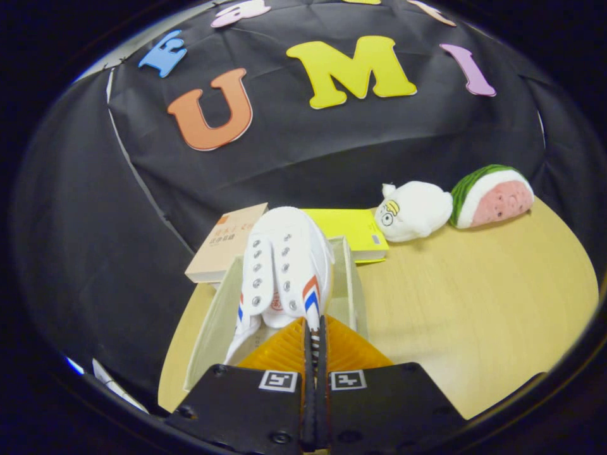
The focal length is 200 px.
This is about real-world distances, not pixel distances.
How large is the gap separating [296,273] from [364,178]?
0.586m

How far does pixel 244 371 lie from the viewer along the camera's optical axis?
0.066 m

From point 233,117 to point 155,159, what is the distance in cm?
35.7

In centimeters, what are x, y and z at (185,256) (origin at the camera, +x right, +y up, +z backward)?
(-51.0, -13.7, -76.4)

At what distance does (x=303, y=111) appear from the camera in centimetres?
53.4

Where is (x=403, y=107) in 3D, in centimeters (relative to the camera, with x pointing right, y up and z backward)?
(31.3, 45.0, -48.6)

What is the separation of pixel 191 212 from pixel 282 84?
62.2 centimetres

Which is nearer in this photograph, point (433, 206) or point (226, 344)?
point (226, 344)

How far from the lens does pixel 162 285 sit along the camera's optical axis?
2.090 feet

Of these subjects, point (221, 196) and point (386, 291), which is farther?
point (221, 196)

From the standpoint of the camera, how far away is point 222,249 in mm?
436

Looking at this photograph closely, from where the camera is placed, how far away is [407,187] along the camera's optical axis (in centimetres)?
42.0

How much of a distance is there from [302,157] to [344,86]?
31.1cm

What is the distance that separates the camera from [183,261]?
752mm

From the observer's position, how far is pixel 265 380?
6.1cm

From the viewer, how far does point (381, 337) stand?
0.876ft

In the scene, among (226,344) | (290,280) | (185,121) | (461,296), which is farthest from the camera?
(185,121)
